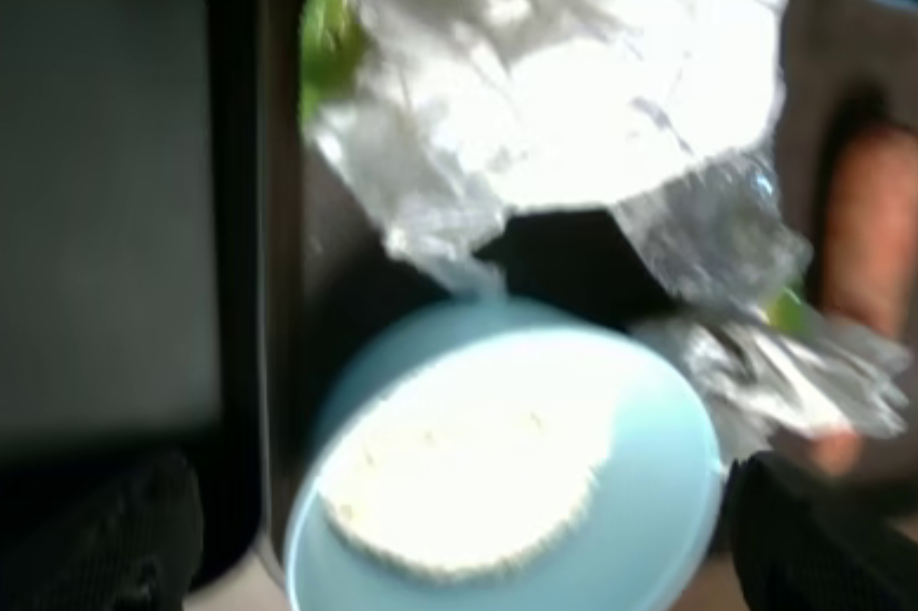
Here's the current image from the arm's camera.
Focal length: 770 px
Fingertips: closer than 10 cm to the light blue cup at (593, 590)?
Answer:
No
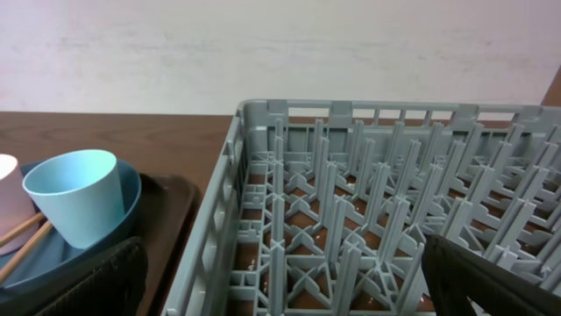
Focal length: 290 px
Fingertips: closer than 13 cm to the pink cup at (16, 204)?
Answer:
No
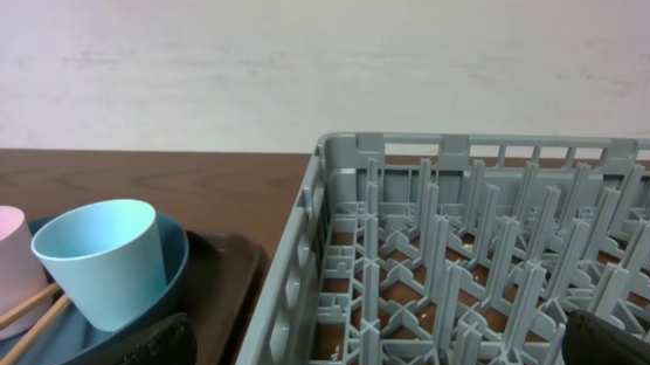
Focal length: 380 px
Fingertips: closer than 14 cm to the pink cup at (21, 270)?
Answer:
No
